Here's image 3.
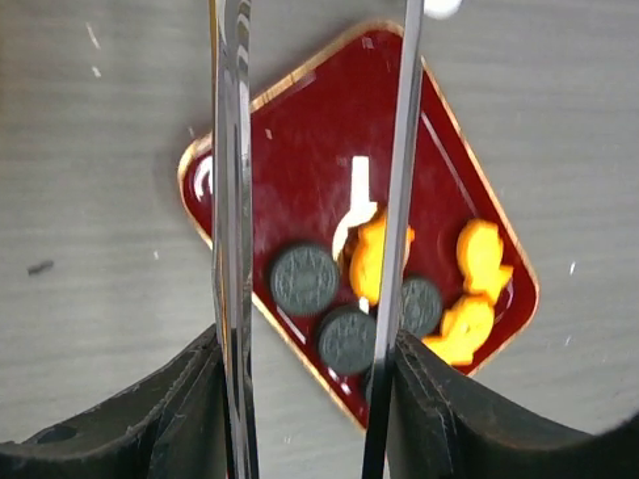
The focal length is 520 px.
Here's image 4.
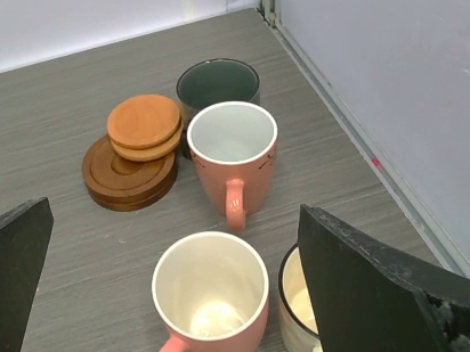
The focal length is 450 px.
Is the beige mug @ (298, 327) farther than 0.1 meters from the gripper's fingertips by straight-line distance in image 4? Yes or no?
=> Yes
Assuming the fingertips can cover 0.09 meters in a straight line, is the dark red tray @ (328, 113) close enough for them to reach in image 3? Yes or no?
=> No
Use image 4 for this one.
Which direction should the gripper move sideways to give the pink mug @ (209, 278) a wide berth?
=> left
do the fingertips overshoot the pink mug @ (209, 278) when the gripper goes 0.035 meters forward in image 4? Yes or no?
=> No
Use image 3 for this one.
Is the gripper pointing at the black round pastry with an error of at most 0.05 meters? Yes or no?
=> No
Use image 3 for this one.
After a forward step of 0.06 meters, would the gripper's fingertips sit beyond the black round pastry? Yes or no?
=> No
